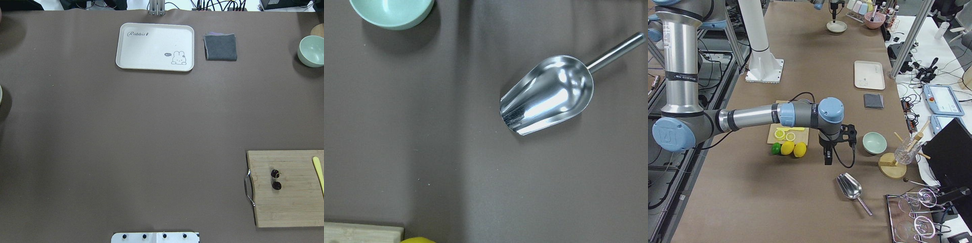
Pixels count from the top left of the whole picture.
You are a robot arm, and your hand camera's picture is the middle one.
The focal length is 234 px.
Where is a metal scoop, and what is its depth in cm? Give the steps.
Pixel: (547, 96)
Endpoints: (563, 55), (586, 107)
Size in the image = √((586 - 563)² + (107 - 55)²) = 57 px
Real size ≈ 8.8 cm
Depth = focal length · real size / size in the image = 234 · 8.8 / 57 = 36.1 cm
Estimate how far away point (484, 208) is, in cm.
38.8
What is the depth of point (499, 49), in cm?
39.6
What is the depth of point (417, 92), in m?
0.396
